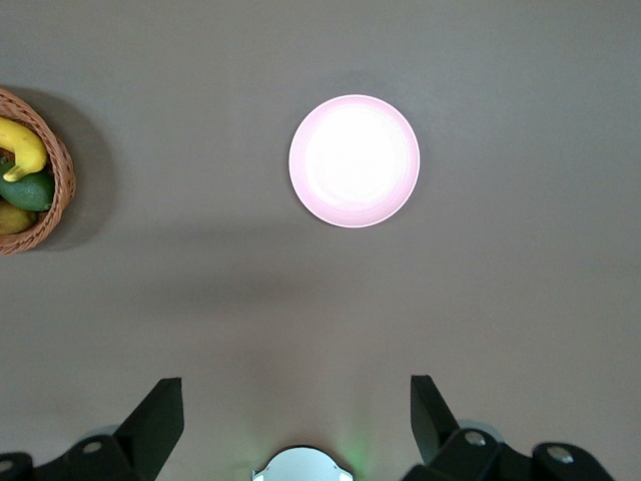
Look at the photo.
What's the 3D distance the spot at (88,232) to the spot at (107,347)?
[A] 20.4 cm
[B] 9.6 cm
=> A
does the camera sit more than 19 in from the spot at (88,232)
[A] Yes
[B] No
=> A
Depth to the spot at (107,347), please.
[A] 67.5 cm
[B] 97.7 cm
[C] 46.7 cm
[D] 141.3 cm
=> A
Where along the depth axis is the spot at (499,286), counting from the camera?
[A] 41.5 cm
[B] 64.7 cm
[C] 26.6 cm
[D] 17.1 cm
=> B
